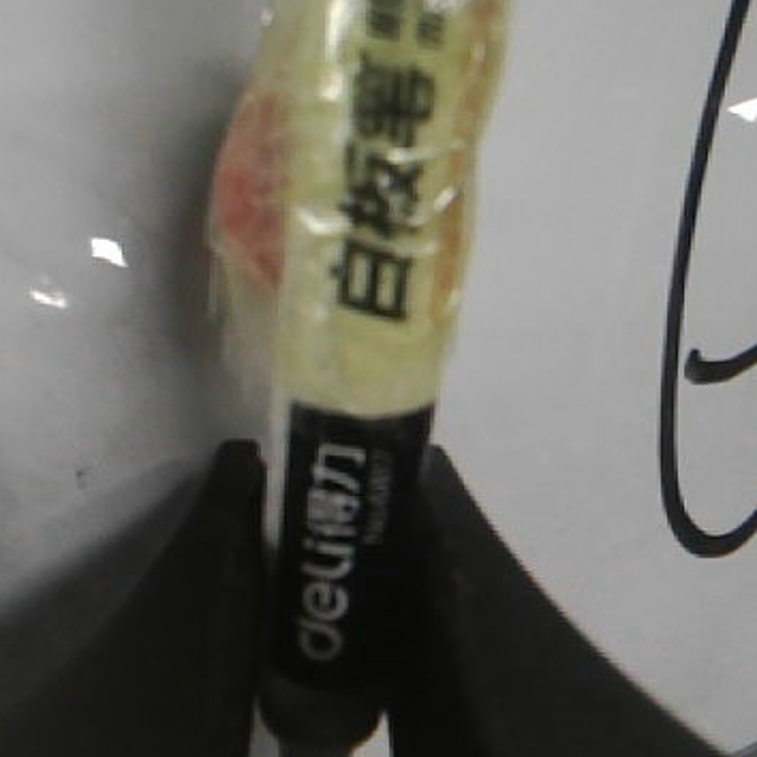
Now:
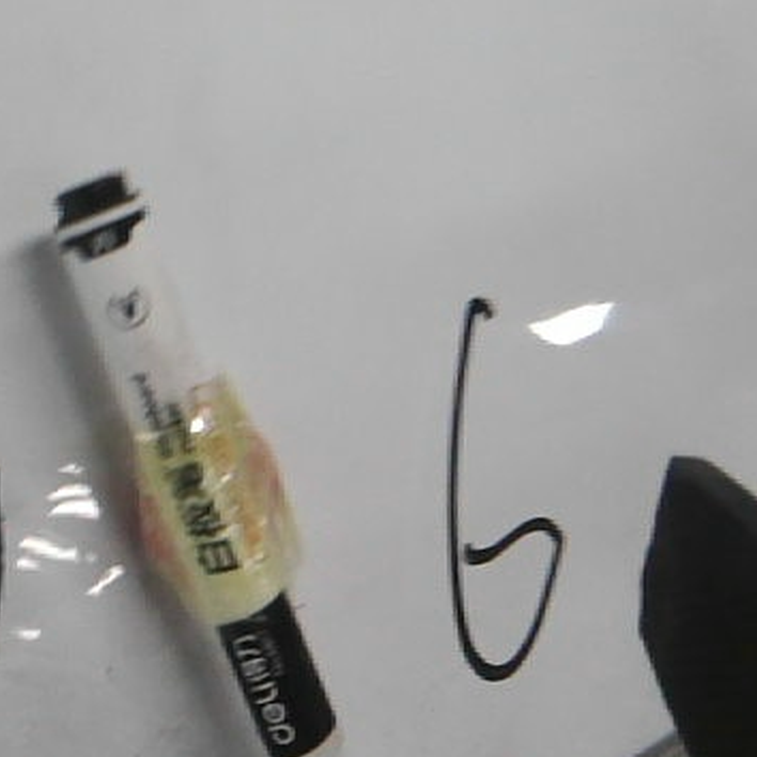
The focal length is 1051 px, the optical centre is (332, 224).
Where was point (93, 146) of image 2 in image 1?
out of view
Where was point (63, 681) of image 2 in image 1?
[9, 480]
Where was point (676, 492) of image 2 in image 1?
on the gripper
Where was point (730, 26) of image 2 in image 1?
out of view
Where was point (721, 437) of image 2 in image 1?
out of view
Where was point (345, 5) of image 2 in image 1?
out of view
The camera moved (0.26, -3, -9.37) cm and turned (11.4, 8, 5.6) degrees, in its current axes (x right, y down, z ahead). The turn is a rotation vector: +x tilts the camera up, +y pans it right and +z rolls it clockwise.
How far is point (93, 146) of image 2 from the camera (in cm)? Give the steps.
Same point in image 1: out of view, so can't triangulate
Depth ≈ 20.5 cm
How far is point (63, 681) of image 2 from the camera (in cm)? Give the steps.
Same point in image 1: (9, 480)
Lens distortion: small
Corrected for the turn = (9, 480) rotated by (-11.4, -8, -5.6) degrees = (-151, 782)
Parallax in x = -151 - 63 = -214 px
Pixels from centre = -151 - 332 = -483 px
Depth = (focal length * move right - pixels from centre * move ahead) / parallax = (1051 * 0.26 - (-483) * (-9.37)) / (-214) = (273.26 - 4525.71) / (-214) = -4252.45 / (-214) = 19.9 cm
